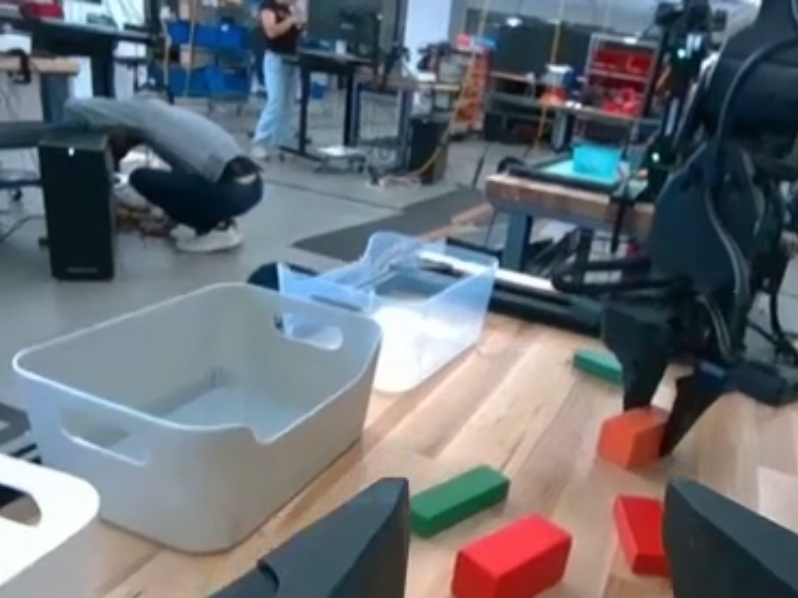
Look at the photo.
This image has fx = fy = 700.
estimated depth of the white bin at (181, 459) - 0.333 meters
approx. length of the red block at (510, 566) - 0.067 meters
estimated depth of the red block at (510, 566) - 0.348 meters
the white bin at (181, 459) ↔ the coral block at (631, 433) distance - 0.304 meters
the coral block at (631, 433)_width - 0.045 meters
more distant: the green block at (459, 497) or the coral block at (631, 433) - the coral block
the red block at (510, 566) span across - 0.038 meters
